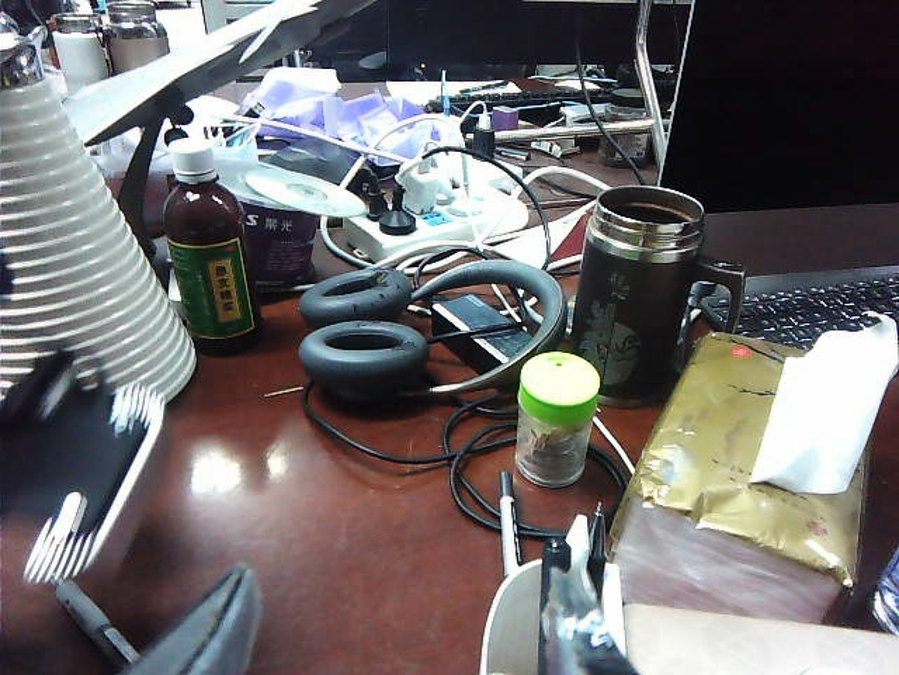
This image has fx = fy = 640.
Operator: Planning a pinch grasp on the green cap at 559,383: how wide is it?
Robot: 4.8 centimeters
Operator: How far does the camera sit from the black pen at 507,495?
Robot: 40.5 centimeters
